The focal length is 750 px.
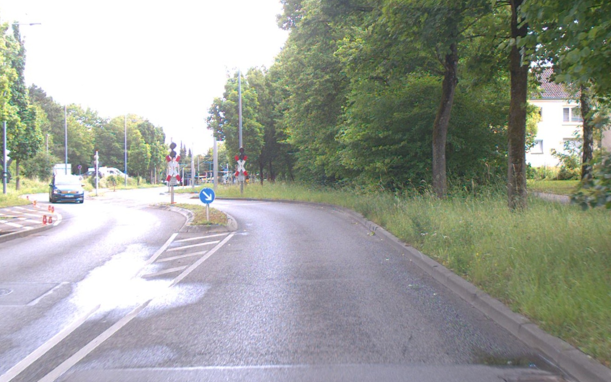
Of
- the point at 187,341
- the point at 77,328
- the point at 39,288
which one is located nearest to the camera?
the point at 187,341

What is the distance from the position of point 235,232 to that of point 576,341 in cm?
1301

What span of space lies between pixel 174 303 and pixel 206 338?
6.48ft

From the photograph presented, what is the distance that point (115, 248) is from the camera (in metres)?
15.3

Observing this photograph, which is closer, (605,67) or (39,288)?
(605,67)

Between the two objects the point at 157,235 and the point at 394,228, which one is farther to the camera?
the point at 157,235

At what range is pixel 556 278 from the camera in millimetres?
8248

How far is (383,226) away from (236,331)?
35.2 feet

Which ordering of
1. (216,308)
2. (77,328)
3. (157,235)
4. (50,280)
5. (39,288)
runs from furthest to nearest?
(157,235) → (50,280) → (39,288) → (216,308) → (77,328)

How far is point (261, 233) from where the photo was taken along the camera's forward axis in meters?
18.3

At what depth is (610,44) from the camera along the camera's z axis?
9319mm

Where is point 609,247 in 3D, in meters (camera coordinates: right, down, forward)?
(3.91, 0.69, 9.58)

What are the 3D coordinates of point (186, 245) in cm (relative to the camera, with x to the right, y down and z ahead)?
(-242, 105, 1543)

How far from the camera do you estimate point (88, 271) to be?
38.7ft

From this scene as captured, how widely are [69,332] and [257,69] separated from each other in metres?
58.5

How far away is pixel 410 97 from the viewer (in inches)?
1076

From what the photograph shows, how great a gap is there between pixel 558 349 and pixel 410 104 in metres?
21.9

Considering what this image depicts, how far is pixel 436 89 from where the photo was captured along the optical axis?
26813mm

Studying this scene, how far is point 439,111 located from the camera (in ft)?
76.0

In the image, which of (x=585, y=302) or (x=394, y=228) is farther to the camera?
(x=394, y=228)

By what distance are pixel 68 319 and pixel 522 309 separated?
4.61 m

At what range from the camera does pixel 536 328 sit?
262 inches

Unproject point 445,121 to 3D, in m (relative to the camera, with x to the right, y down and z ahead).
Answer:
(4.32, -2.06, 23.15)
